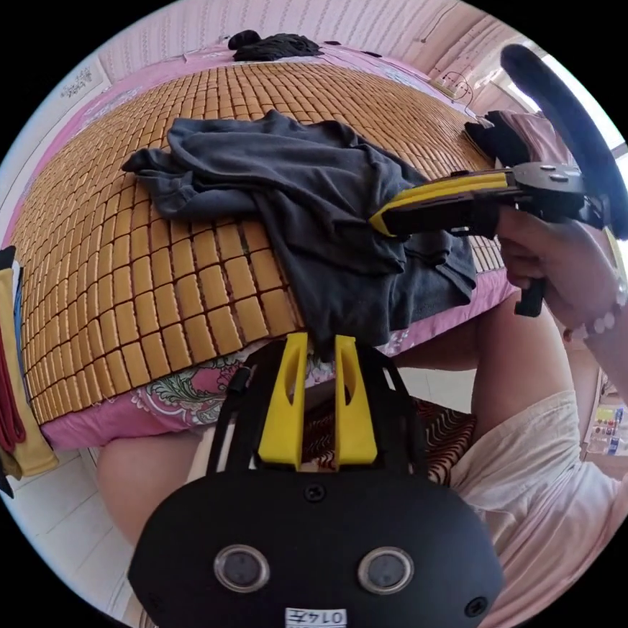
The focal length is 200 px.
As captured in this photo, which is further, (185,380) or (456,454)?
(456,454)

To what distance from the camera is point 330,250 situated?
0.533 ft

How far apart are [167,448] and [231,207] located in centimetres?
23.6

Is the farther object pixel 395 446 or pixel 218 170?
pixel 218 170

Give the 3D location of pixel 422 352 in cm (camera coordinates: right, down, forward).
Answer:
(27.6, 9.3, 46.3)

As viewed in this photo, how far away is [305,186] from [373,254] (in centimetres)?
8.7

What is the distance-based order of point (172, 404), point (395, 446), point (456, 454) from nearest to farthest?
point (395, 446) → point (172, 404) → point (456, 454)

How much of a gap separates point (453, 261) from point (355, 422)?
0.743ft

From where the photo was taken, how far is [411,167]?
0.703ft

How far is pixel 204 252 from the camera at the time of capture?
0.504 ft

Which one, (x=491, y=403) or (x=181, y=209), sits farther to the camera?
(x=491, y=403)

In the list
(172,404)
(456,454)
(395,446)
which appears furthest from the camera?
(456,454)

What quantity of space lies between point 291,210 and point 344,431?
158 mm

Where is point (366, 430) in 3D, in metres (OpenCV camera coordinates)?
(0.019, 0.042, 0.064)

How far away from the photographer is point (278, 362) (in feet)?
0.311

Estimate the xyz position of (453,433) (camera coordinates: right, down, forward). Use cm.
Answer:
(19.0, 15.8, 20.2)

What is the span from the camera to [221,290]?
150mm

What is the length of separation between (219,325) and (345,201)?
0.483ft

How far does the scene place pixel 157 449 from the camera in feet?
0.453

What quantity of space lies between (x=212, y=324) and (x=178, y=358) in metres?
0.040

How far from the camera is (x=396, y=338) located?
19.8cm

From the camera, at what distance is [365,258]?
0.166 meters

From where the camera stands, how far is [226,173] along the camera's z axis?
0.150 meters
